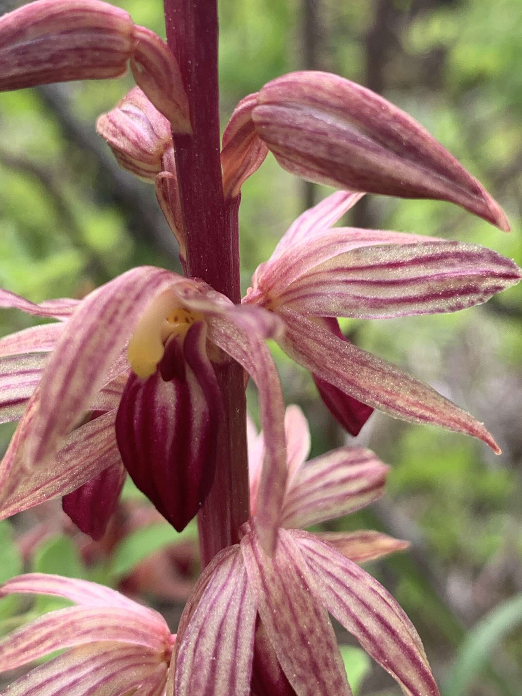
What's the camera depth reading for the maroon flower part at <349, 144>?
~5.9 cm
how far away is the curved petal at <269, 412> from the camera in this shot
~5.8 cm
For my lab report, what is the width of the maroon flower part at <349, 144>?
~0.6 cm
